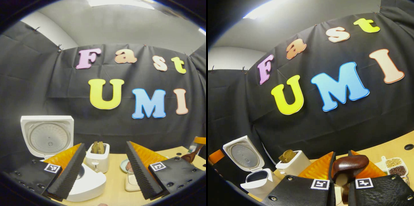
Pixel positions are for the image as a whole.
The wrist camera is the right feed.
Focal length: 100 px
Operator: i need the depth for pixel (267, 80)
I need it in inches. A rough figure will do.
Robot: About 37 inches.
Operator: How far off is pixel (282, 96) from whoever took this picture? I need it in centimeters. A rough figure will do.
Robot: About 85 centimeters.
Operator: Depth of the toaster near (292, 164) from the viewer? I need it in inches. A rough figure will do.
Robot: About 17 inches.
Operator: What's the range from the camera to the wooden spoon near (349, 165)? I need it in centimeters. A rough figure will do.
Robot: About 7 centimeters.
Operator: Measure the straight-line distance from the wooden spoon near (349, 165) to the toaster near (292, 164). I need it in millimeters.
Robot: About 496 millimeters.
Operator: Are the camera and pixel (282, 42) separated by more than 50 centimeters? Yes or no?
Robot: Yes.
